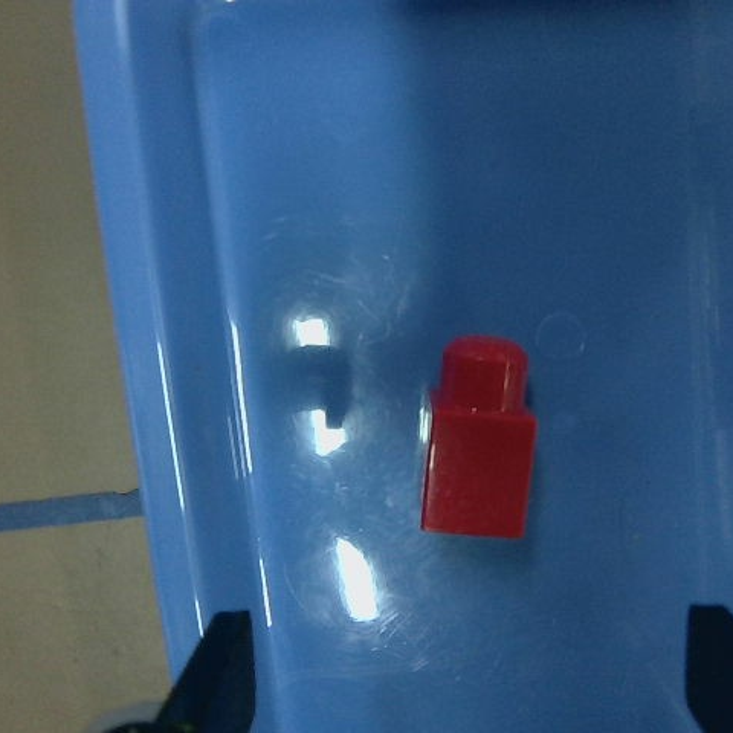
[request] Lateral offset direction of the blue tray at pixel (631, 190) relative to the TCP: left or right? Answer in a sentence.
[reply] I'd say right.
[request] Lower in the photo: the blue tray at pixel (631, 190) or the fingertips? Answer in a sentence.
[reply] In the photo, the fingertips appear lower than the blue tray at pixel (631, 190).
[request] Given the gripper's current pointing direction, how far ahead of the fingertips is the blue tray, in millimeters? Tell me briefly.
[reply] 78 millimetres ahead.
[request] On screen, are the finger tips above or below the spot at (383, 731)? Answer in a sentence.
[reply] The finger tips appear above the spot at (383, 731) in the picture.
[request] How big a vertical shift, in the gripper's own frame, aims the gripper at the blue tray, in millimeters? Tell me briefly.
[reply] About 106 millimetres up.
